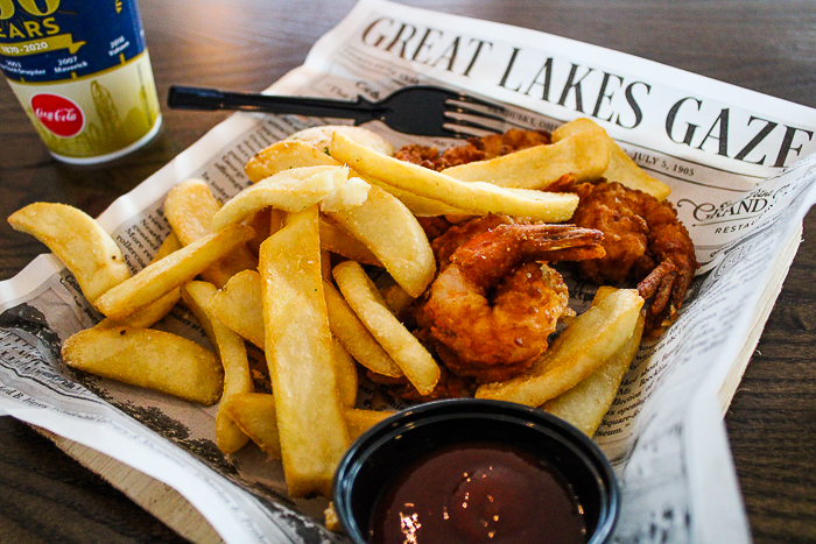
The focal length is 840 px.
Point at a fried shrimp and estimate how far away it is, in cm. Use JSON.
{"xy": [503, 296], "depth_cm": 28.2}
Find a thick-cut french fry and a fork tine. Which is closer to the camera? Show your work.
Thick-cut french fry: at (301, 355), depth ≈ 26.7 cm
Fork tine: at (473, 112), depth ≈ 40.6 cm
Comparison: 26.7 < 40.6
Closer to the camera: thick-cut french fry
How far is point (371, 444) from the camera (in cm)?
24.7
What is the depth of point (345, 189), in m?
0.28
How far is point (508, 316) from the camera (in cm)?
27.6
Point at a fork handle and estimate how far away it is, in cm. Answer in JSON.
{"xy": [272, 104], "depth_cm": 40.3}
